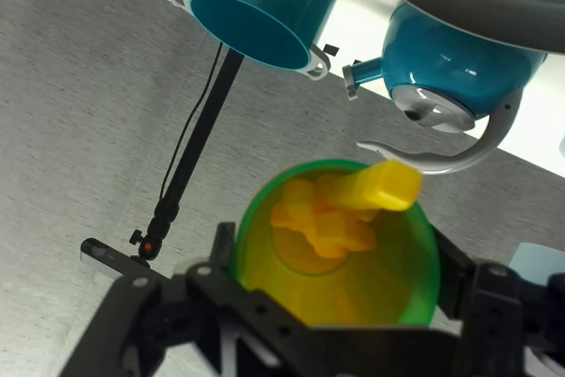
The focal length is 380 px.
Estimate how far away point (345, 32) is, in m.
0.42
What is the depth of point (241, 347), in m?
0.10
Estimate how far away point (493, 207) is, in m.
0.96
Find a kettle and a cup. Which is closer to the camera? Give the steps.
Kettle: pixel (456, 75), depth: about 27.7 cm
Cup: pixel (268, 29), depth: about 36.7 cm
Compare the depths: 27.7 < 36.7
Answer: kettle
